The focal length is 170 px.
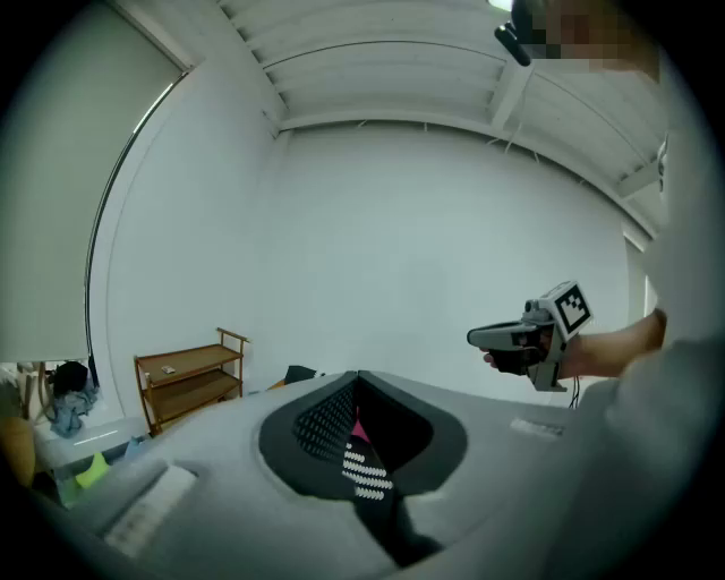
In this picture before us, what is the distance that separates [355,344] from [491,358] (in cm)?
89.6

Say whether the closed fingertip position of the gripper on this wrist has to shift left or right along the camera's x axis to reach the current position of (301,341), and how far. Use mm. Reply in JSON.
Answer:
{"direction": "left", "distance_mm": 427}

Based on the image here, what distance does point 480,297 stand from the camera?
970mm

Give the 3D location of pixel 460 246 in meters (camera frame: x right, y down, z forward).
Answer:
(0.648, -0.279, 1.019)

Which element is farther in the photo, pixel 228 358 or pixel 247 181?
pixel 247 181

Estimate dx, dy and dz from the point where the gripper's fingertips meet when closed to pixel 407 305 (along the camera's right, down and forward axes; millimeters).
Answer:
(274, 51, 931)

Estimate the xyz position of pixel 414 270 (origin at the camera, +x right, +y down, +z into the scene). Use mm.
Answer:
(330, -117, 1054)

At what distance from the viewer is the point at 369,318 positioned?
3.511 ft

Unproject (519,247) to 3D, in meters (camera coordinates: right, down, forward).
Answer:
(1.120, -0.293, 0.947)

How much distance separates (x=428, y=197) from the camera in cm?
108.0

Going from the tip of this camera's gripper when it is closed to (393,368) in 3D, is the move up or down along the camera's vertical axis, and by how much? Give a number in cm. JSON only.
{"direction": "down", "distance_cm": 45.7}

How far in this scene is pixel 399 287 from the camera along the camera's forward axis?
105.9 cm

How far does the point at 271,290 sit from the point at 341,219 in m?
0.74

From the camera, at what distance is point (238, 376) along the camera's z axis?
1.07m

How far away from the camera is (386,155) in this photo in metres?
1.16

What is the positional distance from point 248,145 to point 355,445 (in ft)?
7.44

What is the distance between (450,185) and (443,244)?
48.4cm

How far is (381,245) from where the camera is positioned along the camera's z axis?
110.2 centimetres

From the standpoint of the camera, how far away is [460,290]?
996 millimetres

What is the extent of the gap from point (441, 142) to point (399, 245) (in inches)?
41.13

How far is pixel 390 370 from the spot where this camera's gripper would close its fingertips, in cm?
104.0

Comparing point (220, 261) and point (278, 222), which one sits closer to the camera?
point (220, 261)

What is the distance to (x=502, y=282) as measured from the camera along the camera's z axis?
3.124 feet

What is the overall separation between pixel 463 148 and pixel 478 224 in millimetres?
736
